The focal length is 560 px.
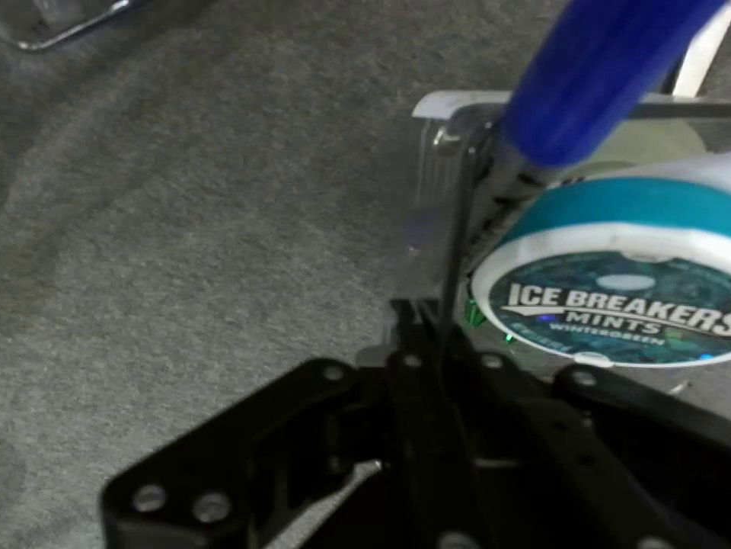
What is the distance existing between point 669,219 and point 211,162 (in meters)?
0.176

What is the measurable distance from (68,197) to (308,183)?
10.3cm

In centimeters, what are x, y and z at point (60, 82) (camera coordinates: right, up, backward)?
(-12.0, 7.6, -21.2)

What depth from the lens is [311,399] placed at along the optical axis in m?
0.109

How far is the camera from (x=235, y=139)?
0.234 metres

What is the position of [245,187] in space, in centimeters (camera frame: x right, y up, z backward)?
(-5.3, 3.8, -24.3)

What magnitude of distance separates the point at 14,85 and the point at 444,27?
172 mm

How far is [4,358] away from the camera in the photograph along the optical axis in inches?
10.02

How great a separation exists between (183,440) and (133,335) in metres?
0.186

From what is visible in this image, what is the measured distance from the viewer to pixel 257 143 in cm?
23.6

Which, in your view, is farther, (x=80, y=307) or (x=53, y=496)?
(x=53, y=496)

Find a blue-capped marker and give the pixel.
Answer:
(575, 85)

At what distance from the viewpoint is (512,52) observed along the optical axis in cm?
23.9

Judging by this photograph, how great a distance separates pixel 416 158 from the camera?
9.89 inches

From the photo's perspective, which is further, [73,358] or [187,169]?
[73,358]

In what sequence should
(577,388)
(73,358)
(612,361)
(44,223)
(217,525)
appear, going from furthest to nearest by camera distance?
(73,358) → (44,223) → (612,361) → (577,388) → (217,525)

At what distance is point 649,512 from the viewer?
0.078 metres

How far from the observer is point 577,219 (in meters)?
0.129
